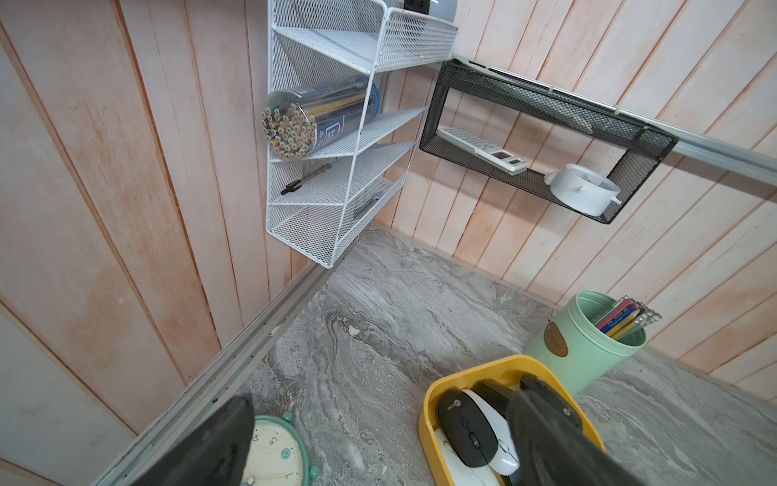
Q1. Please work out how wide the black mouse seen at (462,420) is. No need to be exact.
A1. For the black mouse seen at (462,420), the width is 6 cm.

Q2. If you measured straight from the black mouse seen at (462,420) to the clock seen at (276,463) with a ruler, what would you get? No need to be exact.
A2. The distance from the black mouse seen at (462,420) to the clock seen at (276,463) is 24 cm.

